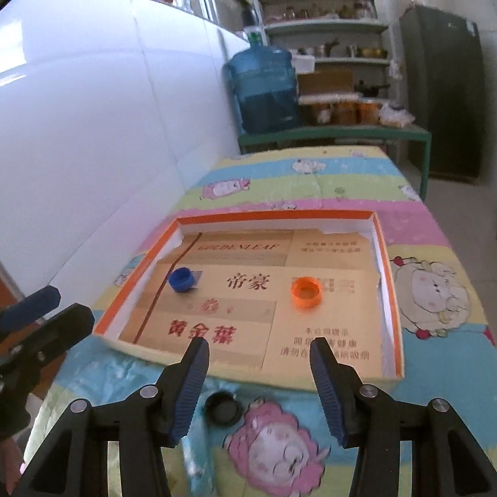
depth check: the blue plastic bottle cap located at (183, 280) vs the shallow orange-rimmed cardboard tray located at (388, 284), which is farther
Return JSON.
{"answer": "blue plastic bottle cap"}
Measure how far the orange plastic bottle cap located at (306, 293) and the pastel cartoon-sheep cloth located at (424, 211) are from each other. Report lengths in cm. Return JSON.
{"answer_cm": 27.0}
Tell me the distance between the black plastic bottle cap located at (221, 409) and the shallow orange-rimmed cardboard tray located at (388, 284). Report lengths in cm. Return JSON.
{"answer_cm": 18.4}
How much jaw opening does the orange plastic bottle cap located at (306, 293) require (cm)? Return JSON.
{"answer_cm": 3.2}
